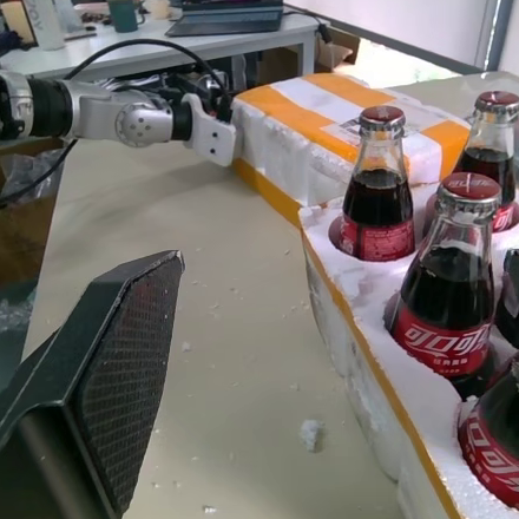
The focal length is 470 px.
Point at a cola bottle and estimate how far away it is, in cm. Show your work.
Position in the image: (376, 222)
Endpoints: (376, 106), (376, 261)
Apparent size = 261 - 106 = 155 px
Actual size ≈ 9.9 cm
Depth = focal length · actual size / apparent size = 470 · 9.9 / 155 = 30.0 cm
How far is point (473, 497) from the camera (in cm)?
18.3
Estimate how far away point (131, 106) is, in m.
0.490
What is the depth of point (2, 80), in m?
0.405
